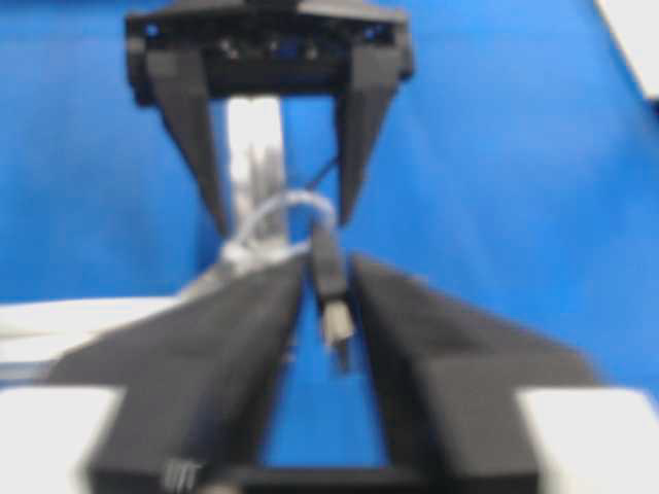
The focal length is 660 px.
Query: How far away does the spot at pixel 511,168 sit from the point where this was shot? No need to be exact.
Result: Around 0.45 m.
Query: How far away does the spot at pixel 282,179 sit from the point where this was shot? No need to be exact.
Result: Around 0.40 m.
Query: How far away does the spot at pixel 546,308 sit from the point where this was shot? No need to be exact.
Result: Around 0.38 m.
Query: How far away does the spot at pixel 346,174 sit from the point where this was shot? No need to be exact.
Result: Around 0.28 m.
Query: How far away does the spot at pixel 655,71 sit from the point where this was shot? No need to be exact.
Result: Around 0.51 m.
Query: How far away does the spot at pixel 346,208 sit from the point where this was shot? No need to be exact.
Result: Around 0.27 m.
